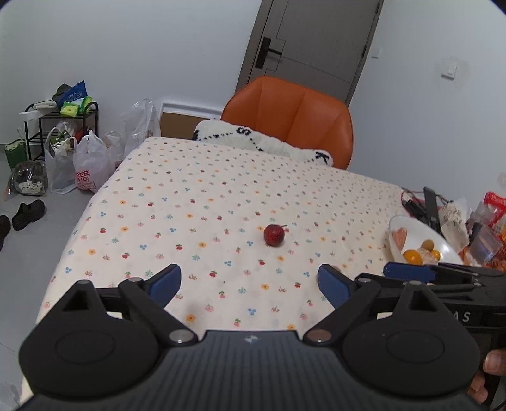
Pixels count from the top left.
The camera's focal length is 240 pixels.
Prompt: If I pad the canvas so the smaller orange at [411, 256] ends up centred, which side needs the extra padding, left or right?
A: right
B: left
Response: A

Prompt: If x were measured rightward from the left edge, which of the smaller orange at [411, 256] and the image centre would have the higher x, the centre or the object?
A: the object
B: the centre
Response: A

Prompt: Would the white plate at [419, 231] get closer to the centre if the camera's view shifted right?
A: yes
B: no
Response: A

